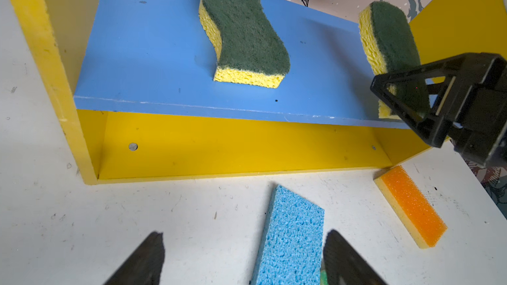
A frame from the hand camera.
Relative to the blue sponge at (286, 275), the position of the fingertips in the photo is higher.
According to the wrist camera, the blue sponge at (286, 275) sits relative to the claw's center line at 0.174 meters down.
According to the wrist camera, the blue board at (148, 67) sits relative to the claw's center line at 0.042 meters up.
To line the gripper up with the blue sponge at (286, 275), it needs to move 0.051 meters right.
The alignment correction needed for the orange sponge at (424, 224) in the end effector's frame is 0.302 meters right and 0.228 meters down.
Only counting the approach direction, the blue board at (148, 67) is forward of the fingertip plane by 0.104 meters.
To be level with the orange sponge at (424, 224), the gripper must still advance 0.184 meters.
